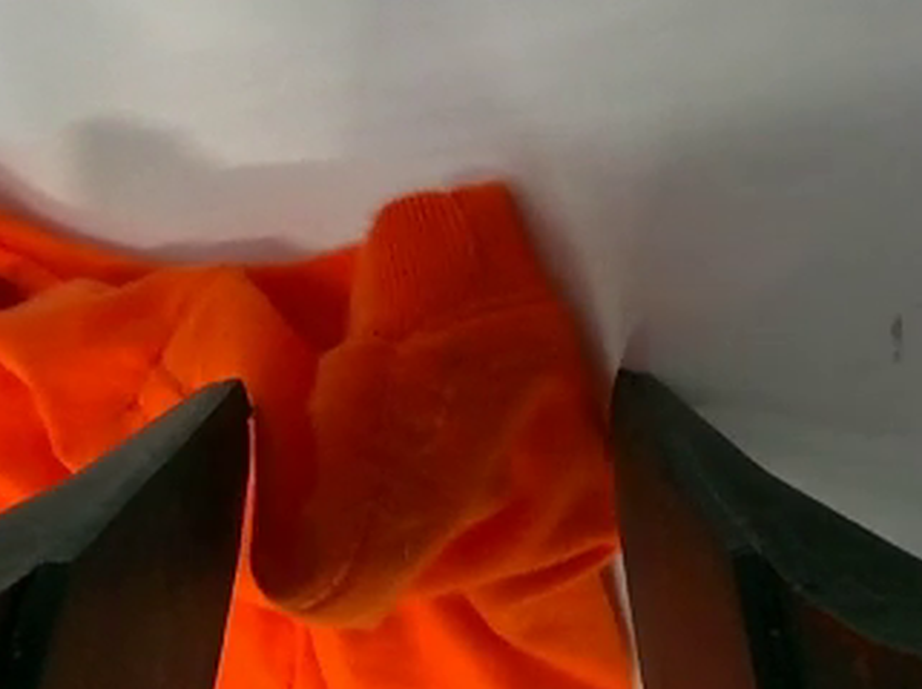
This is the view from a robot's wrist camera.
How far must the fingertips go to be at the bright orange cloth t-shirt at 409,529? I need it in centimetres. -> Roughly 2.1 cm
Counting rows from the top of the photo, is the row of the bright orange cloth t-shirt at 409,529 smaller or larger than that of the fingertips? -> Larger
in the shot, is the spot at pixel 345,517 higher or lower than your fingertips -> Lower
